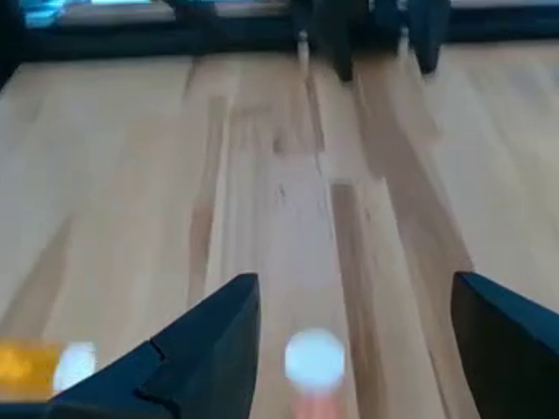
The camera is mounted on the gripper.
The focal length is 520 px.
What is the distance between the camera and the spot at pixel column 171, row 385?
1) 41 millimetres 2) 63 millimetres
2)
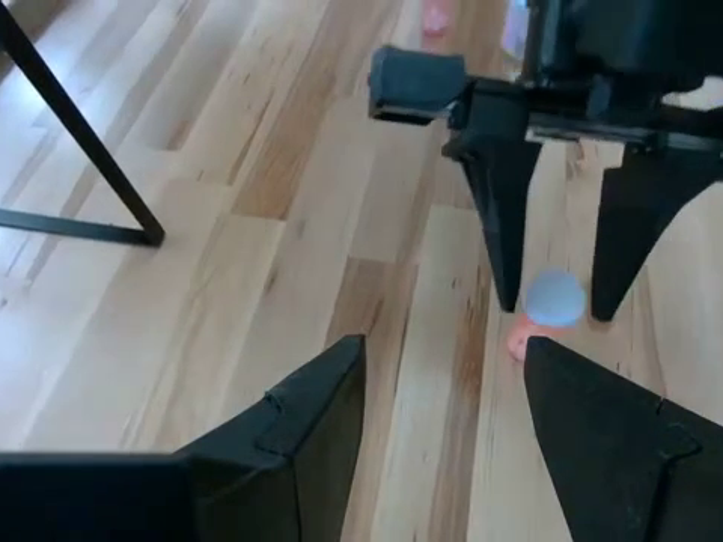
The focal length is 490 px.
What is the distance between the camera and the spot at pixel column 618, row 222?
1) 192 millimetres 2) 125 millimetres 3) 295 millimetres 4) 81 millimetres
1)
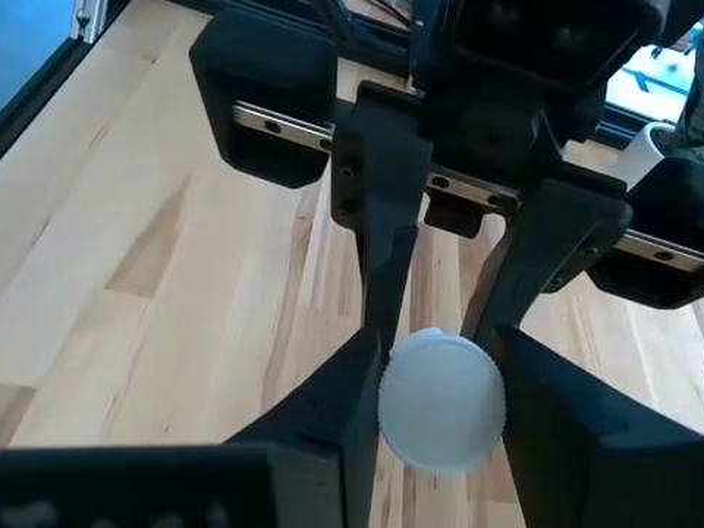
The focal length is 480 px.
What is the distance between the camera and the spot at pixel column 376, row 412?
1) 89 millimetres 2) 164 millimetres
1)
